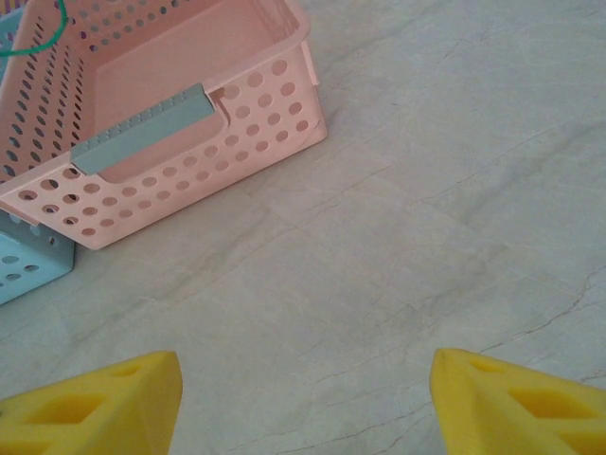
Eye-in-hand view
The forward offset of the blue basket seen at x=36, y=255 from the gripper's fingertips along the approach axis is 14.5 centimetres.
For a straight-on approach to the pink basket seen at x=115, y=135, shift the end effector 9.8 centimetres to the left and 3.1 centimetres up.
Looking through the camera, the pink basket seen at x=115, y=135 is about 19.2 centimetres away.
To grasp the blue basket seen at x=36, y=255, the jaws have to slide left.
